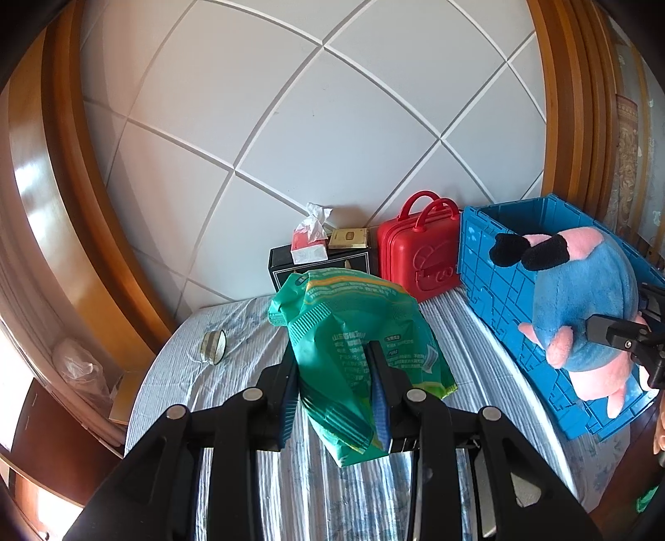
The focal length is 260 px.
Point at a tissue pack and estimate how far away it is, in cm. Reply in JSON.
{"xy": [307, 245], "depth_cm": 62.1}
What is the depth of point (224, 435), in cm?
5.6
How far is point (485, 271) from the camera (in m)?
0.503
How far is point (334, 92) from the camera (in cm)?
52.8
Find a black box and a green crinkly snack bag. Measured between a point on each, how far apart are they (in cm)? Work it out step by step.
Black box: at (286, 266), depth ≈ 66.8 cm
Green crinkly snack bag: at (353, 324), depth ≈ 11.0 cm
Offset in the image plane ≈ 14.2 cm
Depth offset = 66.8 - 11.0 = 55.8 cm
Distance = √(offset in the image plane² + depth offset²) = √(14.2² + 55.8²) = 57.6 cm
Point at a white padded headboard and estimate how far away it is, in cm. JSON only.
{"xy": [332, 125], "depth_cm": 58.2}
